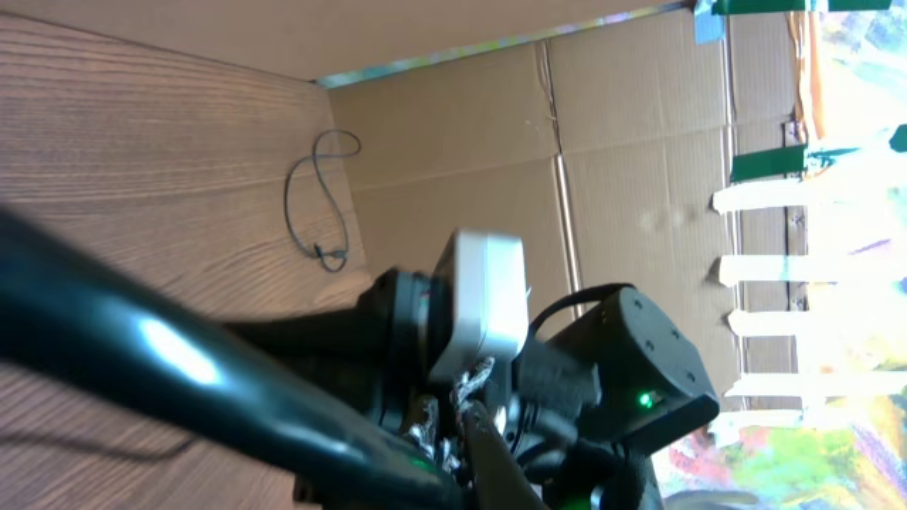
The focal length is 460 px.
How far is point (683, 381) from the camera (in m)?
0.197
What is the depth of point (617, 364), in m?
0.196
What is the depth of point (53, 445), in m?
0.369
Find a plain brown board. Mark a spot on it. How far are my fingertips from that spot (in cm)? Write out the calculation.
Where the fingertips would meet: at (450, 419), depth ≈ 9.5 cm
Plain brown board: at (451, 118), depth ≈ 91.0 cm
Ahead = object depth - fingertip depth = 91.0 - 9.5 = 81.5 cm
Right of the fingertips ≈ -0.7 cm
Down from the fingertips ≈ -30.7 cm
Straight-line distance = sqrt(ahead^2 + right^2 + down^2) = sqrt(81.5^2 + (-0.7)^2 + (-30.7)^2) = 87.1 cm
